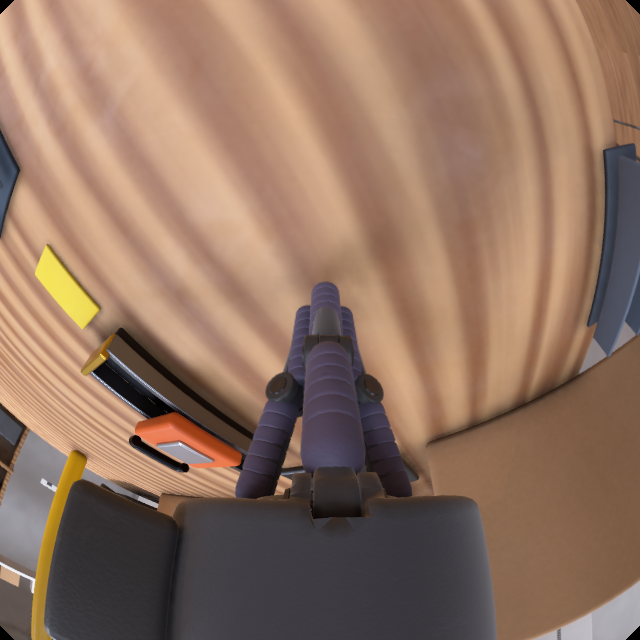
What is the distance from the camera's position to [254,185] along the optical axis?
11.9 centimetres

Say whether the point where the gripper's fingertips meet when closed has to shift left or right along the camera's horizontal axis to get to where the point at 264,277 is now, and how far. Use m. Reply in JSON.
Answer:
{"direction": "left", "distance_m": 0.035}

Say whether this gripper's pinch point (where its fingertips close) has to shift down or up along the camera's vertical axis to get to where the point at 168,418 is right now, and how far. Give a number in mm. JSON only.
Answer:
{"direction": "down", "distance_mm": 81}

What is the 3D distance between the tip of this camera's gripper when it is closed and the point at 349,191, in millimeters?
66

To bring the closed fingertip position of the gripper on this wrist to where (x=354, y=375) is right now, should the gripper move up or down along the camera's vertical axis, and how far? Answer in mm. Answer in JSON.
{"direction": "down", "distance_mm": 22}

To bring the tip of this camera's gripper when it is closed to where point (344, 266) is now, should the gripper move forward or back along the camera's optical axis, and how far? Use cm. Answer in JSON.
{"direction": "forward", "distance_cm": 1.8}

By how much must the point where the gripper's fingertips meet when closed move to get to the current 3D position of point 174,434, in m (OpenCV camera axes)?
(-0.126, 0.097, 0.057)

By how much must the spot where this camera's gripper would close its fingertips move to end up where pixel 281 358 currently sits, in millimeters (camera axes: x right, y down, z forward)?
(-31, 29, 67)

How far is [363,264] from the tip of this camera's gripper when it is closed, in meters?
0.042

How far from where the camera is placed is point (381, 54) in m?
0.075

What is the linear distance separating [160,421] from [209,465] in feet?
0.271

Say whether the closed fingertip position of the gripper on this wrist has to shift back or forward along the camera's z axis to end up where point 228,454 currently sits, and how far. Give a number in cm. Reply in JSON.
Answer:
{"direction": "forward", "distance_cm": 8.9}

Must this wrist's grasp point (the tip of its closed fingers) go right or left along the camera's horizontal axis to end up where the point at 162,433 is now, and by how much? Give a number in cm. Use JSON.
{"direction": "left", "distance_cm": 14.0}

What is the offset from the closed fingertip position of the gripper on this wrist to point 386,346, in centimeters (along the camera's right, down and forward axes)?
(4.6, 1.9, 5.9)

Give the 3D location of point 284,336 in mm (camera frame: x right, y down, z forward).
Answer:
(-25, 11, 184)

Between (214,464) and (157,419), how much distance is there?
0.259 feet

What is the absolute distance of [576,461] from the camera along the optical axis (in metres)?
0.169

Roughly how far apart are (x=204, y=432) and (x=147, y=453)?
0.299 feet

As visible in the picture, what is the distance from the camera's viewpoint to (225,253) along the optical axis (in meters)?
0.143

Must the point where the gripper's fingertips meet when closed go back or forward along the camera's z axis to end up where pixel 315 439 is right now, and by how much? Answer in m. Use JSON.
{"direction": "back", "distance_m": 0.082}
